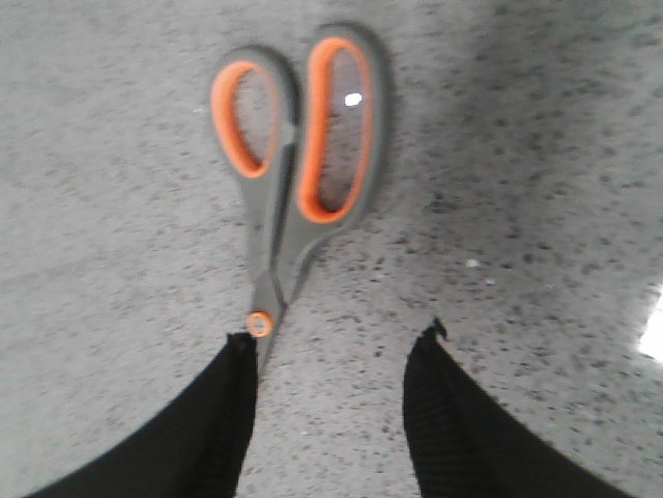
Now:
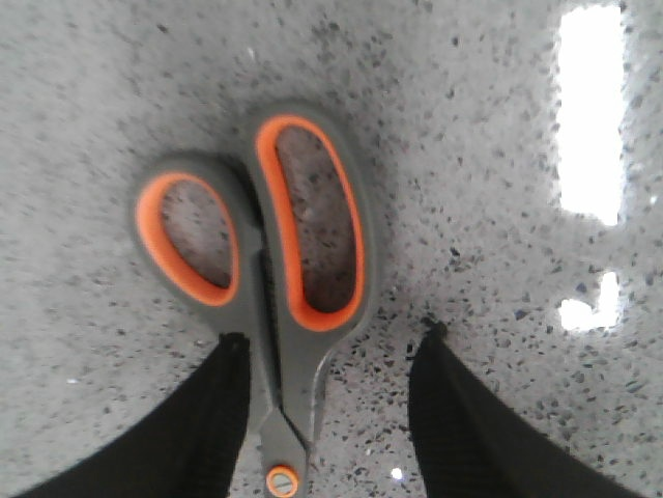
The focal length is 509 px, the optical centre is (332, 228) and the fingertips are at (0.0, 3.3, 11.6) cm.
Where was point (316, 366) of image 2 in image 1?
[304, 247]
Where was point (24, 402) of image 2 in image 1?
[110, 206]
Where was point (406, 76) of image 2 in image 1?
[449, 30]
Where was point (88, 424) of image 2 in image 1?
[146, 238]
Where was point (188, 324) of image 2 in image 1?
[229, 186]
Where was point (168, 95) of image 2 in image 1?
out of view
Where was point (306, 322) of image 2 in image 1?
[306, 211]
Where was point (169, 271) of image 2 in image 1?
[225, 140]
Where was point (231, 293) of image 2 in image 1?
[262, 171]
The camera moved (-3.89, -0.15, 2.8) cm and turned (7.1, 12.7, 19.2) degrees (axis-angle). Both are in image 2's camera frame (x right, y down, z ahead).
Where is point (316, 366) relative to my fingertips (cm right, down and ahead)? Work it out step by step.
Match in image 1: (304, 247)
Lens distortion: small
With the camera's turn undone = (304, 247) rotated by (-7.1, -12.7, -19.2) degrees = (208, 340)
Parallax in x = 208 - 316 = -108 px
Pixels from centre = 208 - 332 = -124 px
Depth = (focal length · move right - pixels from centre · move ahead) / parallax = (509 · (-3.89) - (-124) · 2.8) / (-108) = (-1980.01 - (-347.2)) / (-108) = -1632.81 / (-108) = 15.1 cm
Right of the camera = (x - centre x) · depth / focal length = (316 - 332) · 15.1 / 509 = -0.5 cm
Down from the camera = (y - centre y) · depth / focal length = (366 - 228) · 15.1 / 509 = 4.1 cm
From the fingertips = (right, down, depth) - fingertips = (-0.5, 4.1, 15.1) - (0.0, 3.3, 11.6) = (-0.5, 0.8, 3.5) cm
Between the fingers? no
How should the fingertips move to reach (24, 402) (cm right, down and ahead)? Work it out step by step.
Match in image 1: (110, 206)
Lens distortion: small
With the camera's turn undone = (110, 206) rotated by (-7.1, -12.7, -19.2) degrees = (-26, 376)
Parallax in x = -26 - 24 = -50 px
Pixels from centre = -26 - 332 = -358 px
Depth = (focal length · move right - pixels from centre · move ahead) / parallax = (509 · (-3.89) - (-358) · 2.8) / (-50) = (-1980.01 - (-1002.4)) / (-50) = -977.61 / (-50) = 19.6 cm
Right of the camera ≈ -11.7 cm
Down from the camera ≈ 6.6 cm
From the fingertips = (right, down, depth) - fingertips = (-11.7, 6.6, 19.6) - (0.0, 3.3, 11.6) = (-11.7, 3.3, 8.0) cm
Between the fingers? no
